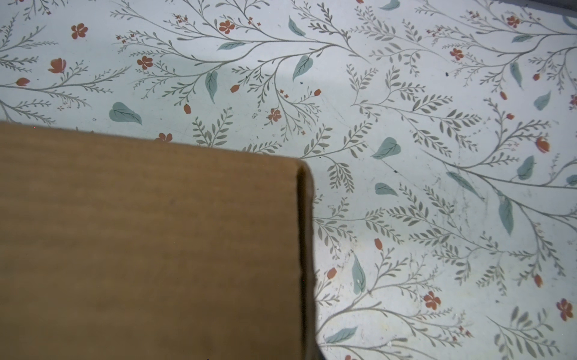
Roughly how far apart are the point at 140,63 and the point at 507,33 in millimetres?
414

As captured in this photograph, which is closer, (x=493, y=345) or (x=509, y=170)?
(x=493, y=345)

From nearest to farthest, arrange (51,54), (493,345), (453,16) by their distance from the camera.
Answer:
1. (493,345)
2. (51,54)
3. (453,16)

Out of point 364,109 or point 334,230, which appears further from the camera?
point 364,109

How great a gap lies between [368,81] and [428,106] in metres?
0.069

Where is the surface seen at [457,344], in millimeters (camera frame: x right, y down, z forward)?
(155, 136, 174)

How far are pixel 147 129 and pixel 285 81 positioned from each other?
0.464ft

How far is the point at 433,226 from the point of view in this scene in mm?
192

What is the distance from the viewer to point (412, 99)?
216 millimetres

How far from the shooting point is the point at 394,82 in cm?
21.8

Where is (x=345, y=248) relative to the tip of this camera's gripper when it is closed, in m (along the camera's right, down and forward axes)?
(0.062, 0.011, 0.089)

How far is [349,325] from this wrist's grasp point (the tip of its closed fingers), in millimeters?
121

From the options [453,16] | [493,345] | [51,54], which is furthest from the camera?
[453,16]

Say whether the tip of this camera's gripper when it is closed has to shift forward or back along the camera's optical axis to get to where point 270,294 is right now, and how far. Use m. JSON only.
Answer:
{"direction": "back", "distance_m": 0.040}

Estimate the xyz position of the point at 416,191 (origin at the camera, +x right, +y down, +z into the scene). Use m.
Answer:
(0.136, 0.015, 0.197)

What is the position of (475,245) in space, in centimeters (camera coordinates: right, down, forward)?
(18.7, 6.2, 19.1)

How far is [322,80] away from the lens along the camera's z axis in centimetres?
21.3

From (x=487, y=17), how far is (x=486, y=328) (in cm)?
31.7

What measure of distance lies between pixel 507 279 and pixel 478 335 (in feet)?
0.182

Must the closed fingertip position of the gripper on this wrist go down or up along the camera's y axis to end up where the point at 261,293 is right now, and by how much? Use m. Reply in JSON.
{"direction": "up", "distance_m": 0.021}

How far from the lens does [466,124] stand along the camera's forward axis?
21.4 centimetres

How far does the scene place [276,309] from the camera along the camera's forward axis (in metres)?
0.053

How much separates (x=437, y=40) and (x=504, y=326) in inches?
10.83

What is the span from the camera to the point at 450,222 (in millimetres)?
194

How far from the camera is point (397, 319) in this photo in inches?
6.89

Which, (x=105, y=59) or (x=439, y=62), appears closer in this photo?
(x=105, y=59)

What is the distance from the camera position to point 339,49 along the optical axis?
0.725 feet
